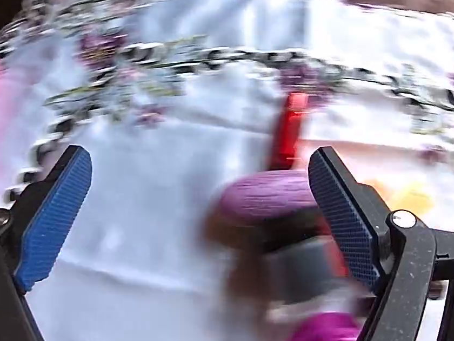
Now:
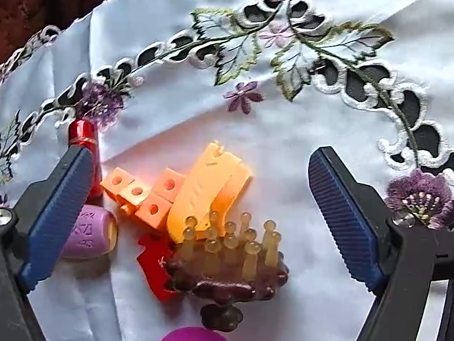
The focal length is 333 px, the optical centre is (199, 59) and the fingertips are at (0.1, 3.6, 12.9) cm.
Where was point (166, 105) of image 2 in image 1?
[369, 123]
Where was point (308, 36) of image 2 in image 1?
out of view
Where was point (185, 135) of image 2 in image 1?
[379, 154]
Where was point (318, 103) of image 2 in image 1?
out of view
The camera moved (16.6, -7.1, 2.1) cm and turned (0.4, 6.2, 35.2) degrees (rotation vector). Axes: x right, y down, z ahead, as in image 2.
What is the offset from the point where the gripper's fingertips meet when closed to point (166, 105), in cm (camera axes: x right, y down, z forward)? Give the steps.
Same point in image 1: (369, 123)
Lens distortion: too large to triangulate
Depth by eye ≈ 27.0 cm
Right of the camera = (x - centre x) · depth / focal length = (166 - 199) · 27.0 / 333 = -2.7 cm
Down from the camera = (y - centre y) · depth / focal length = (105 - 59) · 27.0 / 333 = 3.7 cm
From the fingertips = (right, down, depth) - fingertips = (-2.7, 3.7, 27.0) - (0.1, 3.6, 12.9) = (-2.8, 0.1, 14.1) cm
Is that point where the fingertips would close? no
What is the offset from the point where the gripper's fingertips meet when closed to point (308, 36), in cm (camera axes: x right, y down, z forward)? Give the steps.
Same point in image 1: out of view, so can't triangulate
Depth by eye ≈ 25.3 cm
Right of the camera ≈ 8.6 cm
Down from the camera ≈ -1.8 cm
From the fingertips = (right, down, depth) - fingertips = (8.6, -1.8, 25.3) - (0.1, 3.6, 12.9) = (8.5, -5.4, 12.4) cm
Is that point where the fingertips would close? no
